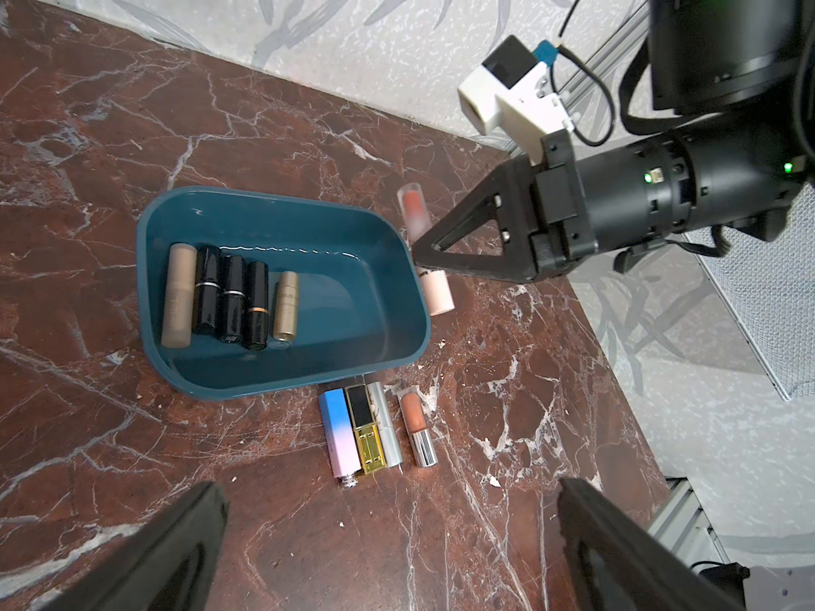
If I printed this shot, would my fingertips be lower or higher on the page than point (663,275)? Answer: lower
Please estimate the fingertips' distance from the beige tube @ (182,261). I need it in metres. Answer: about 0.278 m
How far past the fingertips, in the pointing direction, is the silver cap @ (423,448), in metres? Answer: about 0.186 m
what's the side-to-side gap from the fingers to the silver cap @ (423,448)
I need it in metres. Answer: right by 0.035 m
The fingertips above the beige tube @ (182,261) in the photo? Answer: no
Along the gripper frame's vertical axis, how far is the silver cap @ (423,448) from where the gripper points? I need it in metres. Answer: down by 0.191 m
